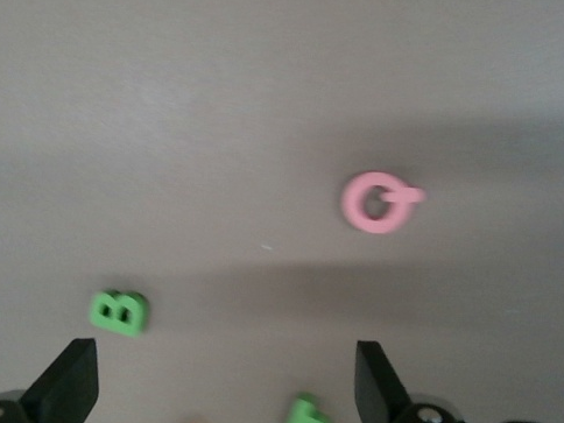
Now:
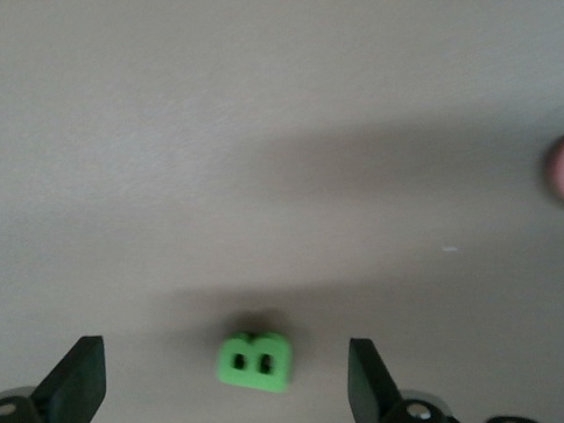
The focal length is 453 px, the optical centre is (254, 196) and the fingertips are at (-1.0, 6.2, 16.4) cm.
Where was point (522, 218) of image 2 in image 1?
[319, 230]
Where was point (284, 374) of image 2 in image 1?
[138, 325]
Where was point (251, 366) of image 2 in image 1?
[114, 316]
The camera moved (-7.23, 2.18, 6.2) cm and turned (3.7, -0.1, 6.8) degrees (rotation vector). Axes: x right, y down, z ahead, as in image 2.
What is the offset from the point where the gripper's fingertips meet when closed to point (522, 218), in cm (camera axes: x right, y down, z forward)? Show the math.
Match in image 1: (319, 230)
Lens distortion: small
Corrected for the turn = (319, 230) rotated by (-3.7, 0.1, -6.8) degrees = (326, 251)
Parallax in x = 326 - 522 = -196 px
Pixels from centre = 326 - 254 = 72 px
Depth = (focal length * move right - pixels from centre * move ahead) / parallax = (453 * (-7.23) - 72 * 6.2) / (-196) = (-3275.19 - 446.4) / (-196) = -3721.59 / (-196) = 19.0 cm
Right of the camera ~ 11.4 cm
Down from the camera ~ 0.9 cm
Offset = (right, down, depth) - fingertips = (11.4, 0.9, 19.0) - (-1.0, 6.2, 16.4) = (12.4, -5.3, 2.6) cm
Between the fingers? no
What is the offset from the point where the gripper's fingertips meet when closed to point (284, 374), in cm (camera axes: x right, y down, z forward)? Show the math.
Match in image 1: (138, 325)
Lens distortion: small
Corrected for the turn = (138, 325) rotated by (-3.7, 0.1, -6.8) degrees = (155, 370)
Parallax in x = 155 - 284 = -129 px
Pixels from centre = 155 - 254 = -99 px
Depth = (focal length * move right - pixels from centre * move ahead) / parallax = (453 * (-7.23) - (-99) * 6.2) / (-129) = (-3275.19 - (-613.8)) / (-129) = -2661.39 / (-129) = 20.6 cm
Right of the camera = (x - centre x) * depth / focal length = (284 - 254) * 20.6 / 453 = 1.4 cm
Down from the camera = (y - centre y) * depth / focal length = (374 - 196) * 20.6 / 453 = 8.1 cm
Offset = (right, down, depth) - fingertips = (1.4, 8.1, 20.6) - (-1.0, 6.2, 16.4) = (2.4, 1.9, 4.2) cm
Between the fingers? no
